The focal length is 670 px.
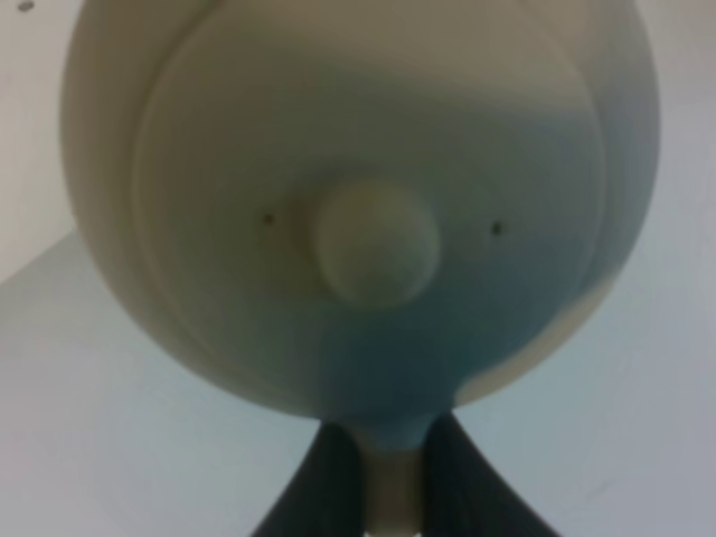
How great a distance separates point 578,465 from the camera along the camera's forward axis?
27.0cm

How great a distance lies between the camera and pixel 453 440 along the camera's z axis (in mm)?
101

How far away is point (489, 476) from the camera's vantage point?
0.304ft

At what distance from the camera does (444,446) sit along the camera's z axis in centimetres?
9.9

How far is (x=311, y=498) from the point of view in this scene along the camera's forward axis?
0.287 ft

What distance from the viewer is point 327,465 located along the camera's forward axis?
0.313 ft

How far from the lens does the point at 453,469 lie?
0.306 feet

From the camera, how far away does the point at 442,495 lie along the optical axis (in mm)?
90

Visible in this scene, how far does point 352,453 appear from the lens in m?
0.10
